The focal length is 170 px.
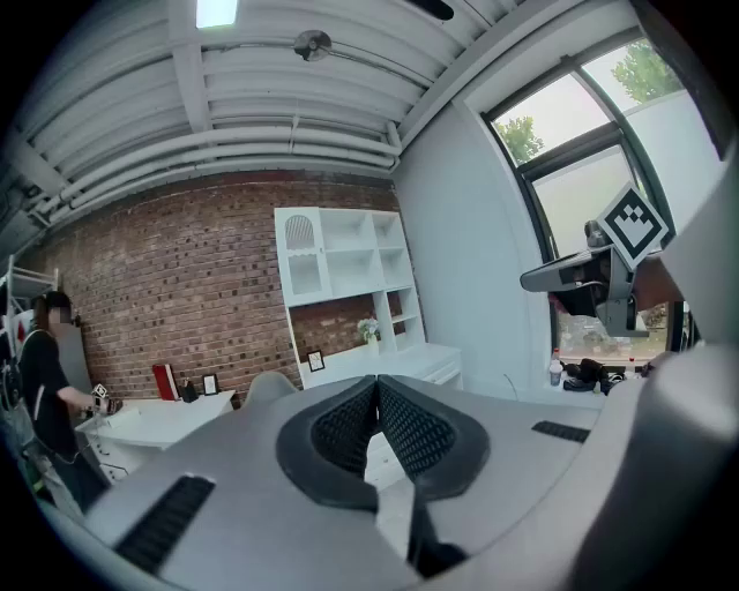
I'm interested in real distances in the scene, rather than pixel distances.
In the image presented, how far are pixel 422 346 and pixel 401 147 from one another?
1856 mm

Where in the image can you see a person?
(40, 388)

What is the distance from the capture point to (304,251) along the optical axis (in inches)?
41.30

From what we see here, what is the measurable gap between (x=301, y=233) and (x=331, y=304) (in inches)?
24.08

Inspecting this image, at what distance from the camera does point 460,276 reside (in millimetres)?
1427

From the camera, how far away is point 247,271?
3.760 feet

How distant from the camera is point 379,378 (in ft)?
0.34

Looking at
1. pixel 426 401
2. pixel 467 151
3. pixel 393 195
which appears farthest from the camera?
pixel 393 195

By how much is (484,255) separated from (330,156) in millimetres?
1547

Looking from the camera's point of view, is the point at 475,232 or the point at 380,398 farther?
the point at 475,232

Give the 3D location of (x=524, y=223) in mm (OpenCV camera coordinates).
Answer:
(1023, -478, 916)

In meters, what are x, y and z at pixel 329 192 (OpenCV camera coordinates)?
(-0.417, -0.973, 1.507)

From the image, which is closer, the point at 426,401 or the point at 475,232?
the point at 426,401

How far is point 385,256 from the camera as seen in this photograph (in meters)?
1.55

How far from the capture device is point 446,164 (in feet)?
4.25

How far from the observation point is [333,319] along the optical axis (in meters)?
1.41

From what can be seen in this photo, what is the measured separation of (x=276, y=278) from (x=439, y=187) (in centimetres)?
161.8

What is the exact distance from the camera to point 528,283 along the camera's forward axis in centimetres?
16.4
